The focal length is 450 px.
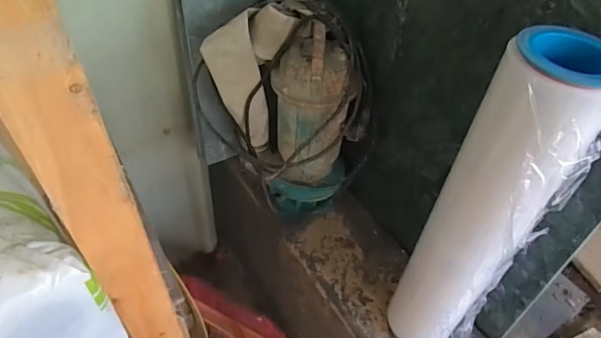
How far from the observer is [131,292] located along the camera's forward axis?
1.755ft

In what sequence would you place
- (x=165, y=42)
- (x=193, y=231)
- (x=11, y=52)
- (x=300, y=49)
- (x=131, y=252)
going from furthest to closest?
(x=193, y=231) → (x=165, y=42) → (x=300, y=49) → (x=131, y=252) → (x=11, y=52)

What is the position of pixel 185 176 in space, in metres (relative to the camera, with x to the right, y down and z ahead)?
(-0.311, 0.022, 1.212)

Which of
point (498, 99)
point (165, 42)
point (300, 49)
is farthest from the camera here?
point (165, 42)

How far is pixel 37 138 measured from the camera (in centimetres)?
34.3

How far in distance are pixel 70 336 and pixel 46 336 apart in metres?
0.03

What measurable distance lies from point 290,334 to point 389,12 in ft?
2.83

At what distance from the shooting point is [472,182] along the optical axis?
0.50 metres

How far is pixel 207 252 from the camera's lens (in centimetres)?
142.1

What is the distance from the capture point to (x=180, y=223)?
1.33 meters

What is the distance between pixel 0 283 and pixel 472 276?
20.29 inches

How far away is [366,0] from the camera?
745 mm

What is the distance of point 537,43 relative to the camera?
15.70 inches

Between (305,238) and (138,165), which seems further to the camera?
(138,165)

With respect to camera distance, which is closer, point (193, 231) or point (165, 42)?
point (165, 42)

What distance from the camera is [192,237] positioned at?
4.521 ft

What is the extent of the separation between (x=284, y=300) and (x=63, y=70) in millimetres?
939

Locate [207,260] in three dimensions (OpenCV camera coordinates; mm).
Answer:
(-297, 289, 1424)

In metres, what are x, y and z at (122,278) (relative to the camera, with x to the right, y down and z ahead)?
(-0.201, 0.123, 0.506)

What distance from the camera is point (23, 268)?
1.386ft

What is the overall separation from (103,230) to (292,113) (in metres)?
0.42

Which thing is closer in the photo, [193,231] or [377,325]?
[377,325]

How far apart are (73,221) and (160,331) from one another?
0.28m
